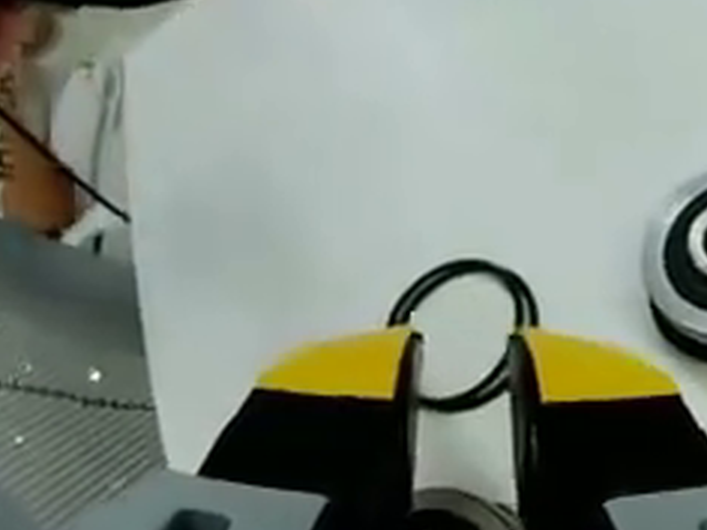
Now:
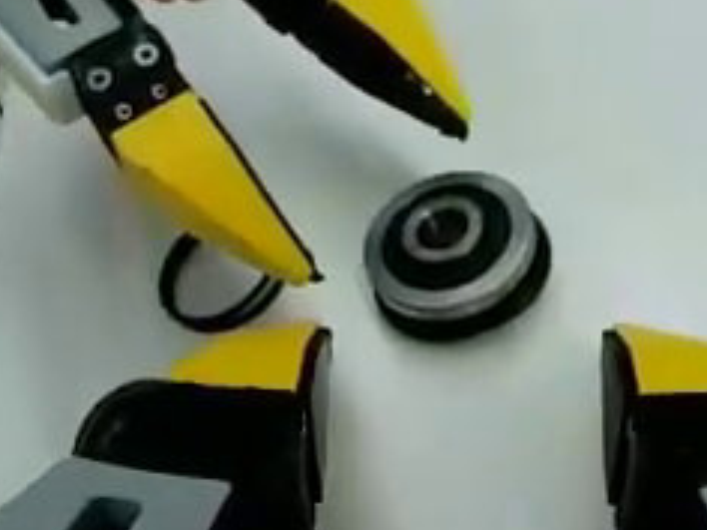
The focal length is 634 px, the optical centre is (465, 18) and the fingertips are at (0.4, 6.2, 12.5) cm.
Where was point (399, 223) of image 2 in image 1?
[683, 228]
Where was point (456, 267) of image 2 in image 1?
out of view
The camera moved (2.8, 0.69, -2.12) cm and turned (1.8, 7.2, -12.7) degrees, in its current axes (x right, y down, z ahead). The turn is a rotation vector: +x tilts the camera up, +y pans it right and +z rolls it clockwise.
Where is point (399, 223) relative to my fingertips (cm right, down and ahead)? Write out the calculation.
In image 1: (683, 228)
Lens distortion: too large to triangulate
Depth: about 14.8 cm
Right of the camera: about -1.6 cm
Down from the camera: about 5.0 cm
From the fingertips = (right, down, depth) - fingertips = (-1.6, 5.0, 14.8) - (0.4, 6.2, 12.5) = (-2.0, -1.2, 2.3) cm
Between the fingers? no
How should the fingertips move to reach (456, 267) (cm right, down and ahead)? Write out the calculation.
In image 1: out of view, so can't triangulate
Depth: about 13.4 cm
Right of the camera: about -0.2 cm
Down from the camera: about 5.6 cm
From the fingertips = (right, down, depth) - fingertips = (-0.2, 5.6, 13.4) - (0.4, 6.2, 12.5) = (-0.6, -0.6, 0.9) cm
Between the fingers? maybe
